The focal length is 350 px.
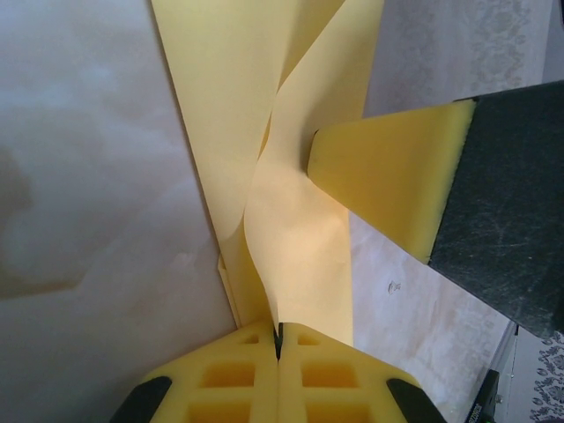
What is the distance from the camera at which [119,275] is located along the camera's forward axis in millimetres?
64

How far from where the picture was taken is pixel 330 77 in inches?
3.98

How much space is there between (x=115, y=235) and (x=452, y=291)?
241 mm

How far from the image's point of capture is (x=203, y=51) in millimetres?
70

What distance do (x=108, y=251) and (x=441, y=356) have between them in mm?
252

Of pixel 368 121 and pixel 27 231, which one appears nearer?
pixel 27 231

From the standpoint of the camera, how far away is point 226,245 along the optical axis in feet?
0.265

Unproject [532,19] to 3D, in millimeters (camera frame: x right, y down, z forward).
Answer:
(253, -192, 339)

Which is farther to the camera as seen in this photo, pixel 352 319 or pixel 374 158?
pixel 352 319

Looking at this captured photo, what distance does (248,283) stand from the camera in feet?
0.282

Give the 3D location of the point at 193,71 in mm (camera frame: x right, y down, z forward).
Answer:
(-16, -28, 69)

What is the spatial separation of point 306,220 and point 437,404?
0.233 metres

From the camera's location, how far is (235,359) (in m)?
0.071

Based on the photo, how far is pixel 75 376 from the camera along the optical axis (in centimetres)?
6.0

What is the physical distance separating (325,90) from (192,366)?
0.080 m

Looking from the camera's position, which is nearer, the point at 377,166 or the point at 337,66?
the point at 377,166

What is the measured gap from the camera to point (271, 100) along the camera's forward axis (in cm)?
8.5

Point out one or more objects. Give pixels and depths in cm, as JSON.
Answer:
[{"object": "paper", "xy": [300, 256], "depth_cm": 10.0}]
